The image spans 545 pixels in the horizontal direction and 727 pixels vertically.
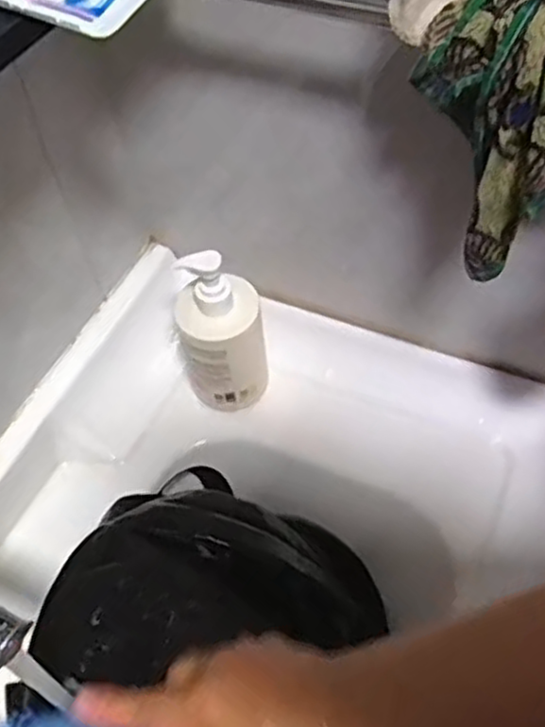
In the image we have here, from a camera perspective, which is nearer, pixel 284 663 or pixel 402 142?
pixel 284 663

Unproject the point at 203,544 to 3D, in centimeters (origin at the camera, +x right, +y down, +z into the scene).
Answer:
(-5.3, 14.2, 58.8)

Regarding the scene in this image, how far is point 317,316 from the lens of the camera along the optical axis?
29.37 inches

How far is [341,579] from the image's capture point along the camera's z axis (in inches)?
24.09

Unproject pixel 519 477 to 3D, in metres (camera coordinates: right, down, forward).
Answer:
(0.228, 0.104, 0.666)

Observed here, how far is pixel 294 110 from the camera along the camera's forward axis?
57.9cm

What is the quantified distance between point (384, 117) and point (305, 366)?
278 millimetres

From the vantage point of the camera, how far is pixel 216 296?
0.62m

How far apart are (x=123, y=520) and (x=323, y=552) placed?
17.0 centimetres

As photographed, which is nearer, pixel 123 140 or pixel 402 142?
pixel 402 142

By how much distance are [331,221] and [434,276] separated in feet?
0.35

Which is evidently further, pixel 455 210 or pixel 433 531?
pixel 433 531

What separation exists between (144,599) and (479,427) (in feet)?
1.12

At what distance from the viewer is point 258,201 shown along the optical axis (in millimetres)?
673

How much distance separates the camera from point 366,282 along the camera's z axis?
0.69 metres

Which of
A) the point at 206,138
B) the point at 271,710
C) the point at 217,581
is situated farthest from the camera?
the point at 206,138

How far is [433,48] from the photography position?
39.2 centimetres

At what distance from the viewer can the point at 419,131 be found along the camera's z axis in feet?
1.77

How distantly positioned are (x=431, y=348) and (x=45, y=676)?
458 mm

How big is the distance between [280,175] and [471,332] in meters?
0.23

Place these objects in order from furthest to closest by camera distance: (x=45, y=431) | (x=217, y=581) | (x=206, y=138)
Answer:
(x=45, y=431) → (x=206, y=138) → (x=217, y=581)

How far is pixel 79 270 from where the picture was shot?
70.6 centimetres

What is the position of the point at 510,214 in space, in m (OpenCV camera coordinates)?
(0.144, -0.090, 0.430)
